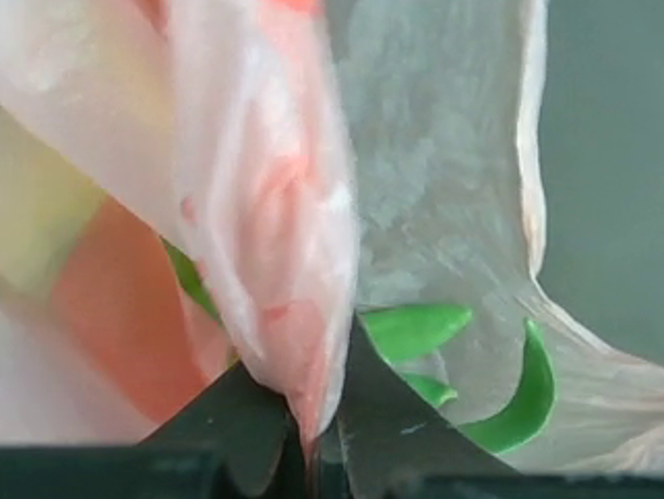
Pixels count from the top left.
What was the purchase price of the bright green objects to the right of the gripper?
The purchase price cannot be determined from the photo.
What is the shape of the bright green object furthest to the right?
A curved, tapering crescent
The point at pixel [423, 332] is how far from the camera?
I'd say 0.276m.
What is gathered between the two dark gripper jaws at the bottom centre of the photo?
It is part of a thin, translucent plastic bag with pinkish-red markings.
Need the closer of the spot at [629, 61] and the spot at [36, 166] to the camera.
the spot at [36, 166]
